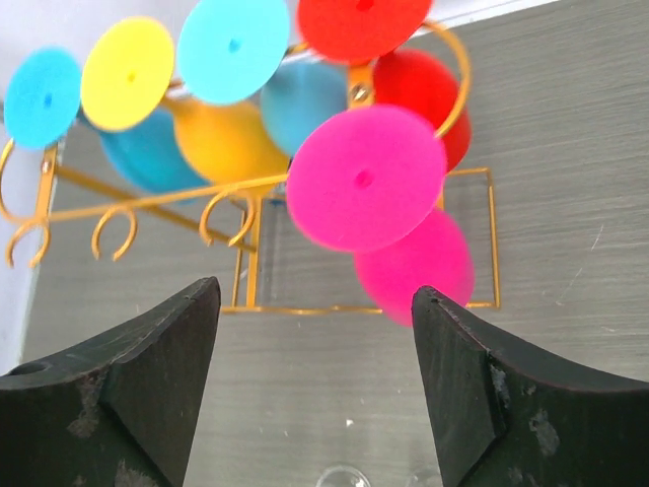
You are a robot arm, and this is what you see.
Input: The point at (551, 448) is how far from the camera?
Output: 6.2 centimetres.
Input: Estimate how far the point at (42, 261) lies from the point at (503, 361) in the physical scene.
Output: 88.2 centimetres.
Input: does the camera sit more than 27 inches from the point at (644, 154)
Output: No.
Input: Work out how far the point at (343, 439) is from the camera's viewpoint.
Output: 50.2 centimetres.
